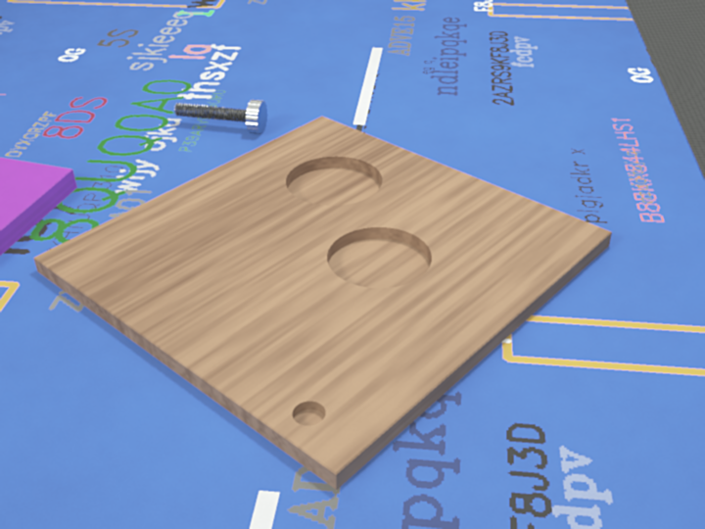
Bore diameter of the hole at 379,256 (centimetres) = 4.7 cm
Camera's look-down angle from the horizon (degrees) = 36°
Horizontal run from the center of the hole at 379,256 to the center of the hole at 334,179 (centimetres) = 7.1 cm
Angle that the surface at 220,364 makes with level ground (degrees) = 0°
